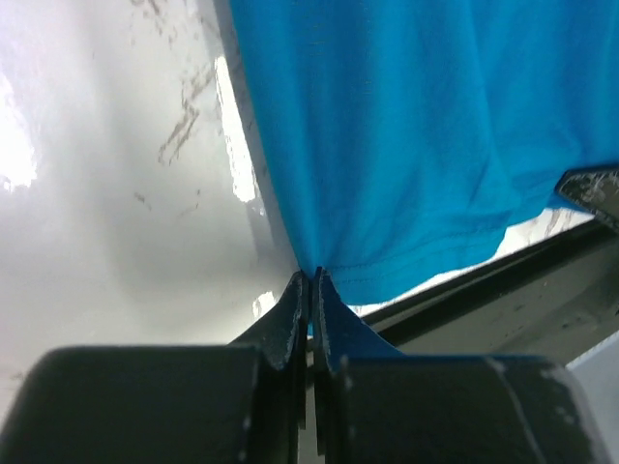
Question: Between point <17, 272> and point <197, 93>, how far is it (cm)? Just the number.
Answer: 7.2

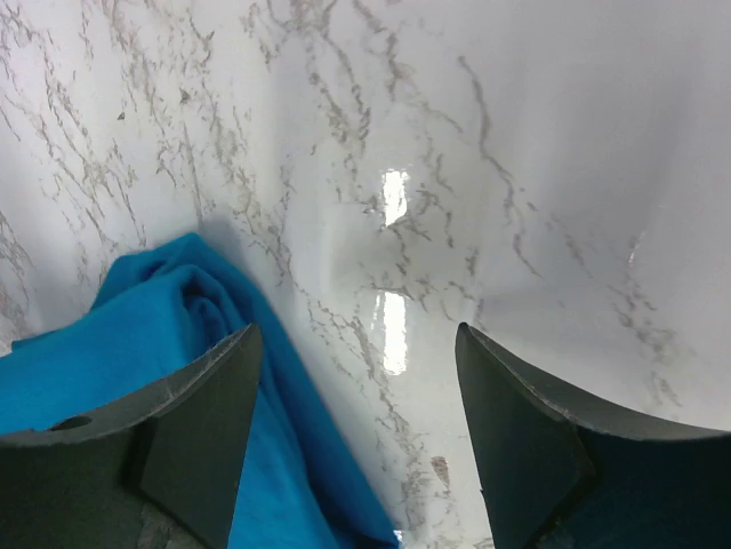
Question: Between point <480, 200> and point <633, 263>, how far is it (cm)? Just the number.
Answer: 4.8

